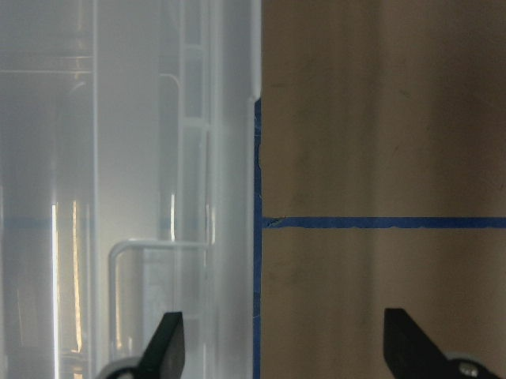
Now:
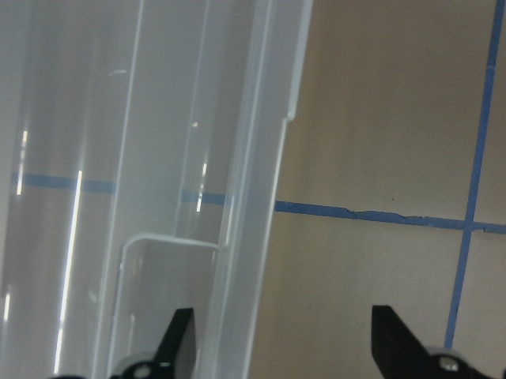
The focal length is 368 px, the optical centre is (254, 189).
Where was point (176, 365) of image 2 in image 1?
on the gripper
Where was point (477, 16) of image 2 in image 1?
out of view
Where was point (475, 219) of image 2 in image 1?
out of view
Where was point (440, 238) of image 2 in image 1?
out of view
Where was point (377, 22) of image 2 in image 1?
out of view
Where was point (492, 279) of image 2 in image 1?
out of view
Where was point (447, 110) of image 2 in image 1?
out of view
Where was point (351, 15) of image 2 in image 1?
out of view
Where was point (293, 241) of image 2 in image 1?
out of view
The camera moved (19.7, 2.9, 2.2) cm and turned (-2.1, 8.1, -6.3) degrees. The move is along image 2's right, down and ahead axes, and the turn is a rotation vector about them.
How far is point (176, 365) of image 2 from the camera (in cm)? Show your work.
Match in image 1: it moves with the camera, so can't triangulate
Depth by eye ≈ 11.9 cm
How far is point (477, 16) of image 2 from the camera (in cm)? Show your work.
Match in image 1: out of view, so can't triangulate
Depth by eye ≈ 35.9 cm
